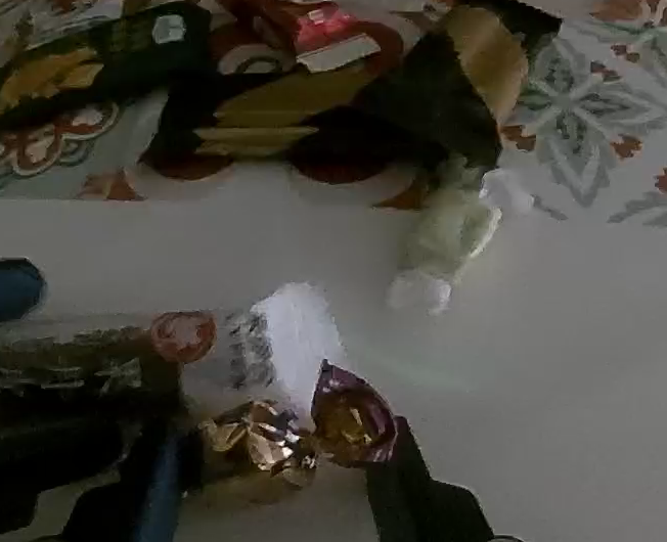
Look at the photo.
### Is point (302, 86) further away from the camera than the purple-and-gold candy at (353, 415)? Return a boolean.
true

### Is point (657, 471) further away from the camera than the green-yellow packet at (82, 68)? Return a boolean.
false

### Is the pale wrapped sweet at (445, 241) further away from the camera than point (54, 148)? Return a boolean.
false

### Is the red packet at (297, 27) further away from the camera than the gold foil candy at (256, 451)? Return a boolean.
true

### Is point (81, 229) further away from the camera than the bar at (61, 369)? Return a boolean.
true

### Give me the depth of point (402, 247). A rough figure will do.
Somewhere near 16 centimeters.

